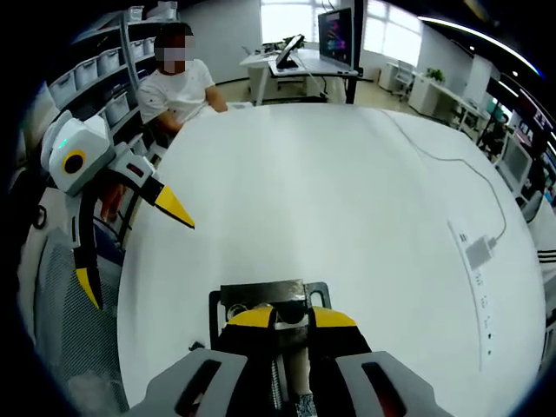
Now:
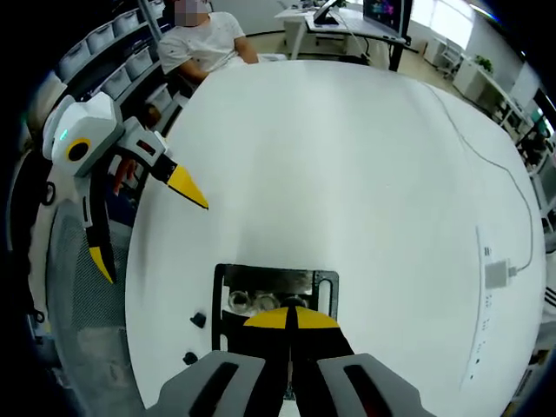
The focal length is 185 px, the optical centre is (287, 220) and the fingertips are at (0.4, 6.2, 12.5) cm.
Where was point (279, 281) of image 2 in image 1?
[273, 291]
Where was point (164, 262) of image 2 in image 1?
[156, 293]
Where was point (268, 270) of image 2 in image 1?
[260, 285]
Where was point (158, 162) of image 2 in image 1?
[146, 184]
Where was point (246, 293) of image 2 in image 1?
[244, 306]
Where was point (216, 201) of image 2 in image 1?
[202, 229]
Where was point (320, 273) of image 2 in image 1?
[309, 285]
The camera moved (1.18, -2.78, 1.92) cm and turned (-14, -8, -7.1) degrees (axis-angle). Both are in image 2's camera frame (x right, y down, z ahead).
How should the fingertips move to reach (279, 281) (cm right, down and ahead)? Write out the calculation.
Match in image 1: (273, 291)
Lens distortion: small
Corrected for the turn = (273, 291) rotated by (14, 8, 7.1) degrees = (294, 242)
Disparity in y = 242 - 281 = -39 px
Pixels from centre = 242 - 220 = 22 px
Depth = (focal length · move down - pixels from centre · move ahead) / disparity = (185 · (-2.78) - 22 · 1.92) / (-39) = (-514.3 - 42.24) / (-39) = -556.54 / (-39) = 14.3 cm
Right of the camera = (x - centre x) · depth / focal length = (279 - 287) · 14.3 / 185 = -0.6 cm
Down from the camera = (y - centre y) · depth / focal length = (281 - 220) · 14.3 / 185 = 4.7 cm
From the fingertips = (right, down, depth) - fingertips = (-0.6, 4.7, 14.3) - (0.4, 6.2, 12.5) = (-1.0, -1.5, 1.8) cm
Would the fingertips close on that exact spot? no
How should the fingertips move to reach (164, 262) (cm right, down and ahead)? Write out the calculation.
Match in image 1: (156, 293)
Lens distortion: too large to triangulate
Depth ≈ 20.7 cm
Right of the camera ≈ -16.7 cm
Down from the camera ≈ 5.7 cm
From the fingertips = (right, down, depth) - fingertips = (-16.7, 5.7, 20.7) - (0.4, 6.2, 12.5) = (-17.1, -0.5, 8.2) cm
Would the fingertips close on that exact spot? no
